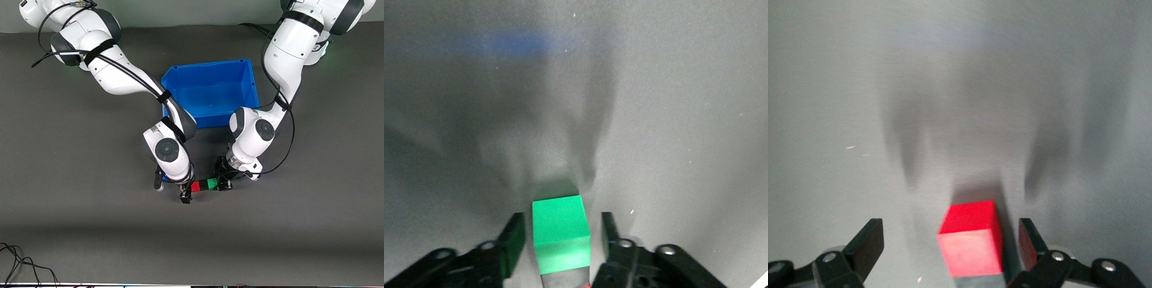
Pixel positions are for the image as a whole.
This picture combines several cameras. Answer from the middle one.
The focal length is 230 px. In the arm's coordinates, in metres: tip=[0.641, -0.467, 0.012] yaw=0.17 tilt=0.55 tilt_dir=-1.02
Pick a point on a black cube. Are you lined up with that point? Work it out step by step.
Black cube: at (564, 279)
Where the gripper would land: (563, 234)
Error right in the image ≈ -0.005 m
Error up in the image ≈ -0.017 m
Image right, in the arm's axes = (cos(yaw), sin(yaw)) = (cos(0.17), sin(0.17)) = (0.986, 0.169)
Image up, in the arm's axes = (-sin(yaw), cos(yaw)) = (-0.169, 0.986)
Move = error right × image right + error up × image up = -0.005 × (0.986, 0.169) + (-0.017) × (-0.169, 0.986) = (-0.002, -0.018) m
Goal = tip + move = (0.641, -0.467) + (-0.002, -0.018) = (0.639, -0.485) m
Length of the move = √((-0.002)² + (-0.018)²) = 0.018 m
Lined up (within 0.02 m)? 0.018 < 0.02, so yes
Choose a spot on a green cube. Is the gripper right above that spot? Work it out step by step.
Green cube: at (559, 231)
Where the gripper would land: (563, 234)
Error right in the image ≈ -0.004 m
Error up in the image ≈ 0.023 m
Image right, in the arm's axes = (cos(yaw), sin(yaw)) = (cos(0.17), sin(0.17)) = (0.986, 0.169)
Image up, in the arm's axes = (-sin(yaw), cos(yaw)) = (-0.169, 0.986)
Move = error right × image right + error up × image up = -0.004 × (0.986, 0.169) + 0.023 × (-0.169, 0.986) = (-0.008, 0.022) m
Goal = tip + move = (0.641, -0.467) + (-0.008, 0.022) = (0.633, -0.445) m
Length of the move = √((-0.008)² + 0.022²) = 0.023 m
Lined up (within 0.02 m)? 0.023 ≥ 0.02, so no
